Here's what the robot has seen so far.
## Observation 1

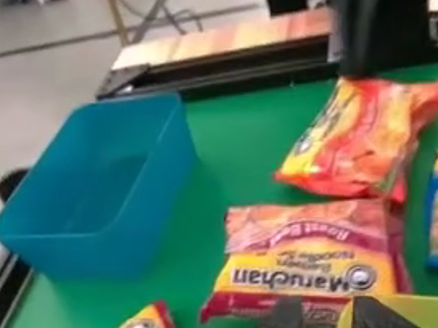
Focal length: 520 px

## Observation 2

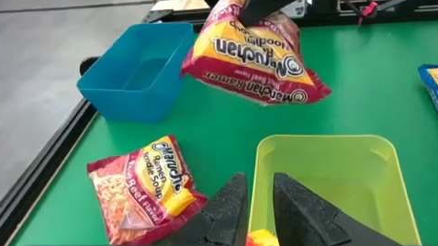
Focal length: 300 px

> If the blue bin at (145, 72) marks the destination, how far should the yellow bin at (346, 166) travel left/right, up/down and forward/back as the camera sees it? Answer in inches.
left by 10.9; up by 5.7; forward by 8.9
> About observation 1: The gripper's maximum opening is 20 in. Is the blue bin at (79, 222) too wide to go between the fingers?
no
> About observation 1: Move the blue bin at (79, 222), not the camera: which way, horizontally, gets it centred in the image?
right
